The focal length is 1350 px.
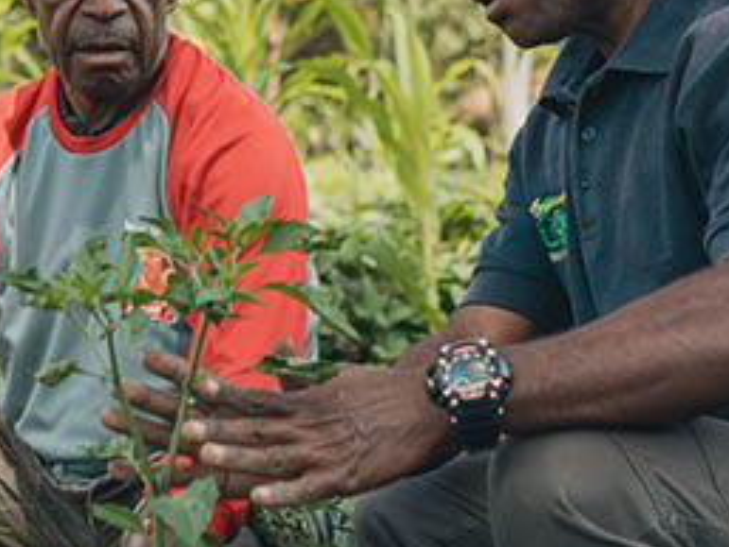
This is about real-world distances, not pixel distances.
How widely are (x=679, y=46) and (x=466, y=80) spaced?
17162mm

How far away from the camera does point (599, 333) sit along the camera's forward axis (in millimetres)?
1474

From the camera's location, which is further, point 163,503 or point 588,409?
point 588,409

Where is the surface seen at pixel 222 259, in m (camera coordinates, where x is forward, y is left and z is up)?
(1.45, 0.15, 0.02)

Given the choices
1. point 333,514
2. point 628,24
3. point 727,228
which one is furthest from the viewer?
point 333,514

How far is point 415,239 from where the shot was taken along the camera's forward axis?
466 cm

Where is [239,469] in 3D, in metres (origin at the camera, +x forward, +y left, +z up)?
(1.46, 0.13, -0.21)

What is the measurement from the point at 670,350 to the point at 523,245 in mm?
580

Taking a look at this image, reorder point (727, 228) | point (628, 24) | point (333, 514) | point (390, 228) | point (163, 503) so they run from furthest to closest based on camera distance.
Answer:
point (390, 228), point (333, 514), point (628, 24), point (727, 228), point (163, 503)

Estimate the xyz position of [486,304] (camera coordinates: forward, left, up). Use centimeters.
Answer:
(198, -18, -4)

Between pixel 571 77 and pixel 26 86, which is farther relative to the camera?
pixel 26 86

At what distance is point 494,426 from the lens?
1.52 meters

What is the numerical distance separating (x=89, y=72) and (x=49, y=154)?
0.20m

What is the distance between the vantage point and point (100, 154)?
2290 mm

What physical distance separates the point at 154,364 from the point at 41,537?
0.97 meters

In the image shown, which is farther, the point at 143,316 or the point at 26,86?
the point at 26,86

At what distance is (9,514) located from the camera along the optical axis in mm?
2307

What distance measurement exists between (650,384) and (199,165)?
3.15 feet

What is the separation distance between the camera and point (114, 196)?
2274mm

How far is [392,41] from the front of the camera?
4432 millimetres

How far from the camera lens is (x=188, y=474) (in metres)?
1.52

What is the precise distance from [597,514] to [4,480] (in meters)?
1.21

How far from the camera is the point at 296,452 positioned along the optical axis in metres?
1.49
